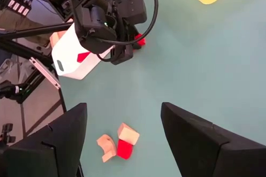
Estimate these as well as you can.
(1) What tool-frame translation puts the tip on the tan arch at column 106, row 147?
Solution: 1.0 inches left / 9.9 inches down / 10.0 inches forward
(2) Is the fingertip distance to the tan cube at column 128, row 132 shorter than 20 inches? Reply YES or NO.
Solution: YES
